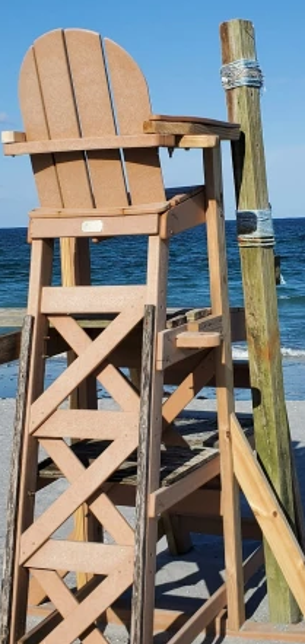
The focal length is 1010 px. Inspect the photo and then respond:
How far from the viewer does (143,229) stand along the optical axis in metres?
3.94

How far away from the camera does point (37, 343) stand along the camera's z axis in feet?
13.8

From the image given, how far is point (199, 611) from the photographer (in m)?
4.66

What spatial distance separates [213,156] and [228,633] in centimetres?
227

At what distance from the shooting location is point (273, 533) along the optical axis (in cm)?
468

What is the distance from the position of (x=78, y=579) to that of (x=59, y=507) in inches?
52.3

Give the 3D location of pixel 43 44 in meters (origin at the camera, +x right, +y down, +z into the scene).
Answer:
(-0.42, -1.08, 3.84)

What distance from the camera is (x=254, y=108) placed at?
4.69 meters

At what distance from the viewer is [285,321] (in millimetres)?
23654

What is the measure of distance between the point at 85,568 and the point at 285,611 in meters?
1.36

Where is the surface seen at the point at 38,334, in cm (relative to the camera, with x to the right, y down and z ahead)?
(-47, 5, 422)

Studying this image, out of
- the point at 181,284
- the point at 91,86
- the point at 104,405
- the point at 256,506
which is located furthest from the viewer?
the point at 181,284

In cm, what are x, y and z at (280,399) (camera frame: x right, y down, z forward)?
(61, 37, 490)

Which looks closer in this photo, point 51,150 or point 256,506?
point 51,150

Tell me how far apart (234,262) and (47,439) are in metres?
36.4

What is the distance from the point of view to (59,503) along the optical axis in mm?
4106

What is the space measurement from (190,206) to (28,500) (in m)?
1.40

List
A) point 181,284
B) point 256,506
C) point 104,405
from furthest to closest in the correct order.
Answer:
point 181,284 > point 104,405 > point 256,506

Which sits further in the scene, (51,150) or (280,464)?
(280,464)

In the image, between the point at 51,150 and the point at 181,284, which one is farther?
the point at 181,284

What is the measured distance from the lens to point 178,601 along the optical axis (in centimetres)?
564

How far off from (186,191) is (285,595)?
6.70 feet

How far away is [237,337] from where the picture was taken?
512 centimetres
